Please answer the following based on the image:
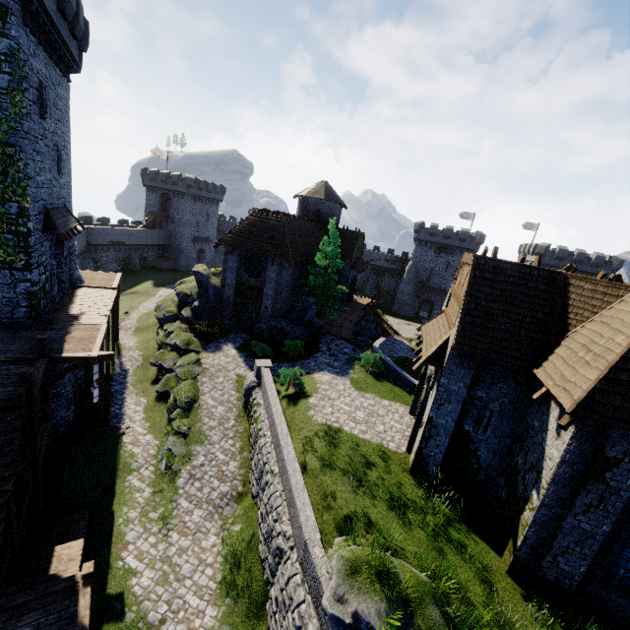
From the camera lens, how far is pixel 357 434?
15.0 meters

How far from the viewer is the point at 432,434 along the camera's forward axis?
40.7 ft

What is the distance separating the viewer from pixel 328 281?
28.5 metres

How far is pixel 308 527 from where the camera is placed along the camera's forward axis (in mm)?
10047

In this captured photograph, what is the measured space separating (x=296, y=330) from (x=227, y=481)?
43.1ft

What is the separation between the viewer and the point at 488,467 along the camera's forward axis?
12.2m

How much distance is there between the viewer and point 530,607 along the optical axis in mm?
8727

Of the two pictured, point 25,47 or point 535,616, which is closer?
point 535,616

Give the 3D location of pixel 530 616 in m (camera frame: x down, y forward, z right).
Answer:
(8.30, 8.66, 5.92)

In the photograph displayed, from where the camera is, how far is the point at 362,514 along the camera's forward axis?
1085cm

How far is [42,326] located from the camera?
16.0m

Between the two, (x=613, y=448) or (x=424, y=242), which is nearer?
(x=613, y=448)

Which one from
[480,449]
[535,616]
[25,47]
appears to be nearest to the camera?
[535,616]

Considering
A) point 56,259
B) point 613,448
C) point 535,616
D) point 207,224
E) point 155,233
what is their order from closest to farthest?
point 613,448 < point 535,616 < point 56,259 < point 155,233 < point 207,224

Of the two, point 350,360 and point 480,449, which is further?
point 350,360

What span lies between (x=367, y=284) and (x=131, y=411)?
166 ft

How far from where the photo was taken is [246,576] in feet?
38.9

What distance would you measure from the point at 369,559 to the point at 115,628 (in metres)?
8.87

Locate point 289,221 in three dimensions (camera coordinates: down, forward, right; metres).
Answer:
(-8.17, 27.66, -2.20)

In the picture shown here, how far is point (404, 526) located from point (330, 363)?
1251cm

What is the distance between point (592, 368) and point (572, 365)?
0.66 m

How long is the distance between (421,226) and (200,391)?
48.8 meters

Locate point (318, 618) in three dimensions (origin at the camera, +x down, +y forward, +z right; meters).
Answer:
(8.26, 8.57, 0.09)
